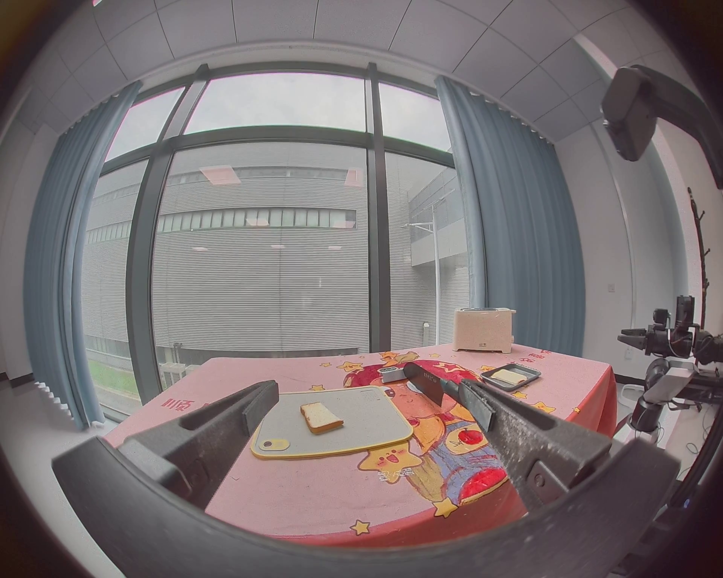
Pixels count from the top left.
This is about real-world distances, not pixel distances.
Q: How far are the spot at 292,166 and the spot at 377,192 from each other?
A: Estimated: 22.3 inches.
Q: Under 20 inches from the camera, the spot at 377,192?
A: No.
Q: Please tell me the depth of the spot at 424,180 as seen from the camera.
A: Roughly 47.7 inches from the viewpoint.
